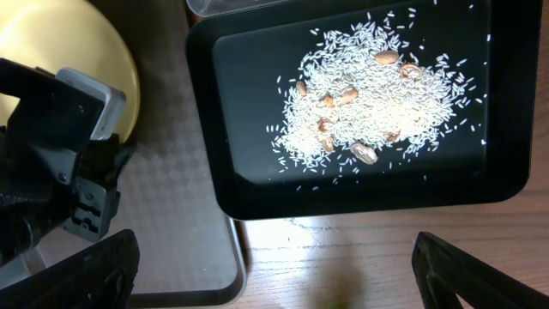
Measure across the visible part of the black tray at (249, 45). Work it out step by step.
True size ≈ 27.8 cm
Edges: (200, 114), (534, 92)
Size in the image = √((534 - 200)² + (114 - 92)²) = 335 px
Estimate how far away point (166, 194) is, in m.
0.322
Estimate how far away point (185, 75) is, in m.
0.283
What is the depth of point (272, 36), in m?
0.262
